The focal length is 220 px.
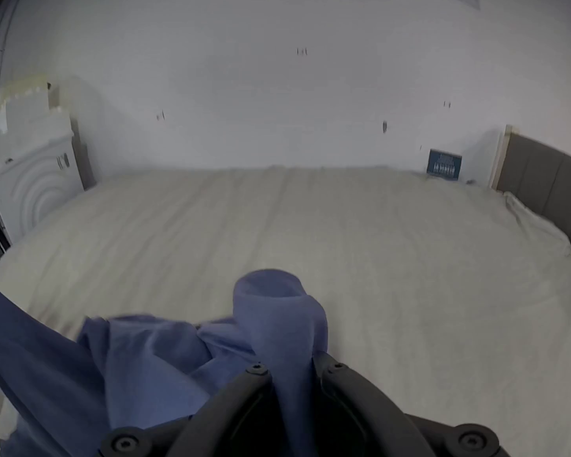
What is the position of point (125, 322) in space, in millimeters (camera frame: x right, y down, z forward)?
(-191, 102, 205)

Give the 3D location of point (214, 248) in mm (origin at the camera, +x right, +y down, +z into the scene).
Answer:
(-120, 32, 364)

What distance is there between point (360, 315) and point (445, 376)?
0.403 ft

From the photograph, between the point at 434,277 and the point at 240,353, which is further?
the point at 434,277

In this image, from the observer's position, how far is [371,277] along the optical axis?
0.957 ft

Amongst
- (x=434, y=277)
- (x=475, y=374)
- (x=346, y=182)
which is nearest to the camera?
(x=475, y=374)

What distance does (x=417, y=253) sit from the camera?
1.099 feet

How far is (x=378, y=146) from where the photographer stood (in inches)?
32.71

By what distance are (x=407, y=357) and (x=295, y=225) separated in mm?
296

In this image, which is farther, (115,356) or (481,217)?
(481,217)

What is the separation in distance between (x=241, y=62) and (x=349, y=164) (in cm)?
60.5

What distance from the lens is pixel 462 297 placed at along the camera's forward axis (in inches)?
9.54

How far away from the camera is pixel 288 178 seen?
0.688 metres

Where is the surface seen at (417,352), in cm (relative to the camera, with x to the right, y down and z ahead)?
(14.3, 13.1, 18.9)

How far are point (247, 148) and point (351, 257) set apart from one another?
0.735m

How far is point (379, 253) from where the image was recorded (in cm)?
33.7

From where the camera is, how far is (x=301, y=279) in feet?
0.976

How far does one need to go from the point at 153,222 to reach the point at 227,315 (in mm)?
339

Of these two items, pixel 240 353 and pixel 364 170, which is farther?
pixel 364 170

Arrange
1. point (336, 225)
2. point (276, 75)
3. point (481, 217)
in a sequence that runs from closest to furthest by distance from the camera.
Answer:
point (336, 225) < point (481, 217) < point (276, 75)

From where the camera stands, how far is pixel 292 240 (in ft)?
1.247

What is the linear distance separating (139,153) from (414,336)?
4.155 feet

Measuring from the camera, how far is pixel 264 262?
0.329 m
